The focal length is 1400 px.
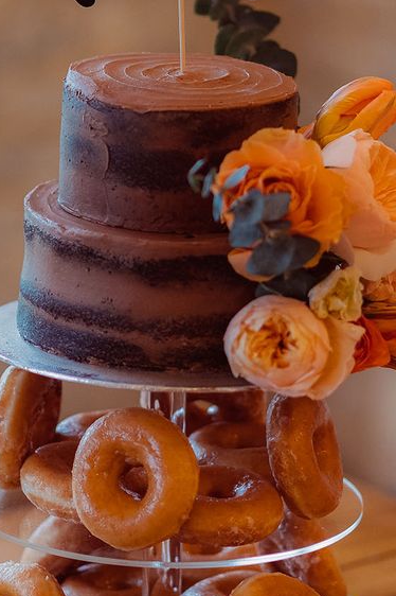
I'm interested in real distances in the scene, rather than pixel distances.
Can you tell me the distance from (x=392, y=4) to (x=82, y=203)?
48.2 inches

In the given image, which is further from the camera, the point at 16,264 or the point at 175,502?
the point at 16,264

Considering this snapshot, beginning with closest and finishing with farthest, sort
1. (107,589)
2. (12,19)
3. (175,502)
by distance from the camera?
(175,502), (107,589), (12,19)

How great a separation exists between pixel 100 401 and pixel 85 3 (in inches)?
54.1

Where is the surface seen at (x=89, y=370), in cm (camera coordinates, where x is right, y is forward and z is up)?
(-9, 111, -6)

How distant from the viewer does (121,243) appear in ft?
3.59

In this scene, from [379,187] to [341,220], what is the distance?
7 centimetres

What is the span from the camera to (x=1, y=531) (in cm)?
120

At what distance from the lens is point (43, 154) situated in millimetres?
2336

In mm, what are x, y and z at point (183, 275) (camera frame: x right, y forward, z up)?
(-11, 1091, 18)

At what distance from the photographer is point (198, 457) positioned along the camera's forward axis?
1.23 m

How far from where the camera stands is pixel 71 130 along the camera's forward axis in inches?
44.7

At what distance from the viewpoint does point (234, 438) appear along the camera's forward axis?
129 cm

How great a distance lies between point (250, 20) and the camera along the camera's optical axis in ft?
4.42

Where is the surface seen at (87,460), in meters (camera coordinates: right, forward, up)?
(-0.09, 1.11, -0.13)

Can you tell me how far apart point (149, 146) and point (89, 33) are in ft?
4.21

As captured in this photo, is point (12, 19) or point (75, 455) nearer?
point (75, 455)

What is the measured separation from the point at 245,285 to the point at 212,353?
0.06 metres

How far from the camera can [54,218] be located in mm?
1143

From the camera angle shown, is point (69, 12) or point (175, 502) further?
point (69, 12)

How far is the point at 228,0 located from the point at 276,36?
1.15m

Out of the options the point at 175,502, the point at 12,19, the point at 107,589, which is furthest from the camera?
the point at 12,19

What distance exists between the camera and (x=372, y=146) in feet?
3.53
